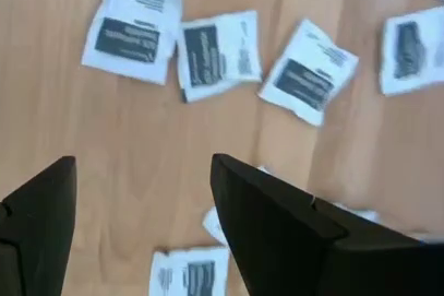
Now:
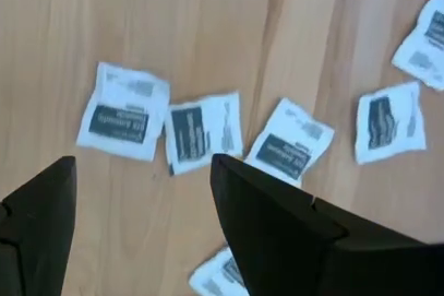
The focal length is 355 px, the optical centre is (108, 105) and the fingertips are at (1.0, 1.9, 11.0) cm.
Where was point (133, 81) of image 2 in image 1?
out of view
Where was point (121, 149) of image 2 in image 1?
[130, 69]
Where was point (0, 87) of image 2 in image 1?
out of view
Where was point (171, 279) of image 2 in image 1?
[183, 221]
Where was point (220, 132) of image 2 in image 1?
[237, 54]
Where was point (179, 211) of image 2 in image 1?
[192, 142]
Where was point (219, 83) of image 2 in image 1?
[235, 1]
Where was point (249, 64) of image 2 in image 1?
out of view
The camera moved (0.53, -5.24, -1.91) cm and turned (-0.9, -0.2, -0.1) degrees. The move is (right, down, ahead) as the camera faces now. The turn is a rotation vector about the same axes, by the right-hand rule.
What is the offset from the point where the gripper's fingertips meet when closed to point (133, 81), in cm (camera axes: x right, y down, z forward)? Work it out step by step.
Match in image 1: out of view, so can't triangulate
Depth ≈ 22.2 cm
Right of the camera = (x − centre x) × depth / focal length = (133 − 108) × 22.2 / 355 = 1.6 cm
Down from the camera = (y − centre y) × depth / focal length = (81 − 105) × 22.2 / 355 = -1.5 cm
From the fingertips = (right, down, depth) − fingertips = (1.6, -1.5, 22.2) − (1.0, 1.9, 11.0) = (0.6, -3.4, 11.2) cm
If I closed now, would that point be between the fingertips? no
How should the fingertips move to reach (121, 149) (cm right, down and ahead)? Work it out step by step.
Match in image 1: (130, 69)
Lens distortion: small
Corrected for the turn = (130, 69) rotated by (0.9, 0.2, 0.1) degrees = (131, 63)
Shift in y = 63 − 149 = -86 px
Pixels from centre = 63 − 105 = -42 px
Depth = (focal length × move down − pixels from centre × move ahead) / shift = (355 × (-5.24) − (-42) × (-1.91)) / (-86) = (-1860.2 − 80.22) / (-86) = -1940.42 / (-86) = 22.6 cm
Right of the camera = (x − centre x) × depth / focal length = (121 − 108) × 22.6 / 355 = 0.8 cm
Down from the camera = (y − centre y) × depth / focal length = (149 − 105) × 22.6 / 355 = 2.8 cm
From the fingertips = (right, down, depth) − fingertips = (0.8, 2.8, 22.6) − (1.0, 1.9, 11.0) = (-0.2, 0.9, 11.6) cm
If I closed now, would that point be between the fingertips? no
